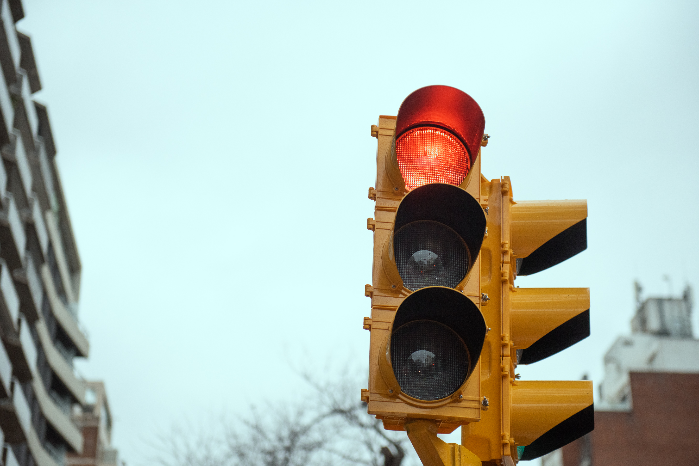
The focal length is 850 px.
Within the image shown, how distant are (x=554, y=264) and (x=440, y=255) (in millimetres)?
863

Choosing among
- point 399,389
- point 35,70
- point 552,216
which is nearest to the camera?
point 399,389

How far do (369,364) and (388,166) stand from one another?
2.69 ft

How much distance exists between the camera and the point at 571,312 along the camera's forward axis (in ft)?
11.6

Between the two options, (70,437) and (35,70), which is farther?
(70,437)

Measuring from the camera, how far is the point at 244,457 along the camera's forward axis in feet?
67.8

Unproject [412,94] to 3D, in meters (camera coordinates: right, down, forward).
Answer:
(0.26, -0.56, 3.48)

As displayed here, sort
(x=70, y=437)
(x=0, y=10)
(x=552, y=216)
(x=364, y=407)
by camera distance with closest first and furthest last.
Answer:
(x=552, y=216)
(x=364, y=407)
(x=0, y=10)
(x=70, y=437)

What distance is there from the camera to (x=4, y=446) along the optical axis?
28870mm

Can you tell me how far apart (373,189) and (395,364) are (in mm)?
763

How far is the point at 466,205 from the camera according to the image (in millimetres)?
3228

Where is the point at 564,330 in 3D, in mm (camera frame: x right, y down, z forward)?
(904, 410, 3584)

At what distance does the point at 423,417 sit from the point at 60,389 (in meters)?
43.0

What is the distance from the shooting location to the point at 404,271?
3258 millimetres

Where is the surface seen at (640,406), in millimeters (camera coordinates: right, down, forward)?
(14129, 8405, 41407)

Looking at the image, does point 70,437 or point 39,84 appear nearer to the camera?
point 39,84

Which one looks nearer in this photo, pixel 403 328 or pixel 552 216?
pixel 403 328

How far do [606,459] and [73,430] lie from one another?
86.4 feet

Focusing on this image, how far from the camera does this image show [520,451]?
12.1 feet

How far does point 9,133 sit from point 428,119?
29.1 m

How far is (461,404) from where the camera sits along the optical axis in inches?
119

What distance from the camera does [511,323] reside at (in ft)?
11.6

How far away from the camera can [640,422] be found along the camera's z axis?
41186 mm
